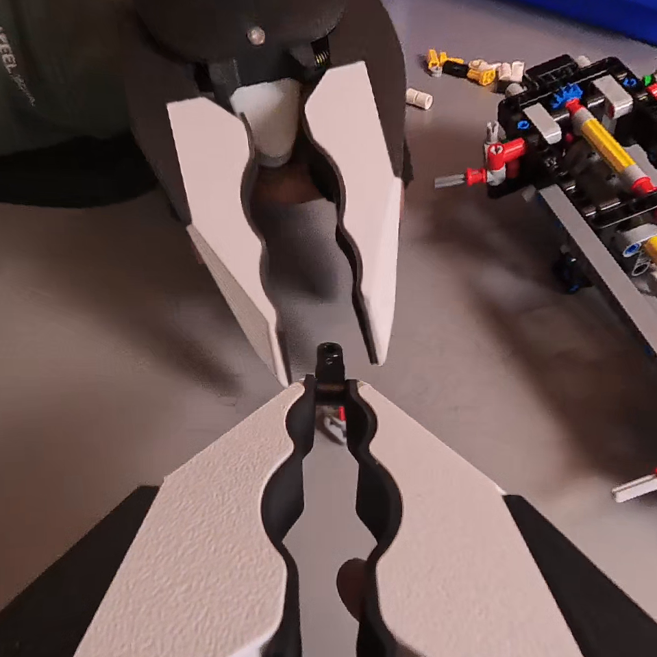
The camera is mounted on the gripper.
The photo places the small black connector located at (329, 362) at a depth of 0.155 meters.
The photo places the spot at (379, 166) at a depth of 0.206 meters.
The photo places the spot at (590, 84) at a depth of 0.268 meters.
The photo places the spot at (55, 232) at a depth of 0.316 meters.
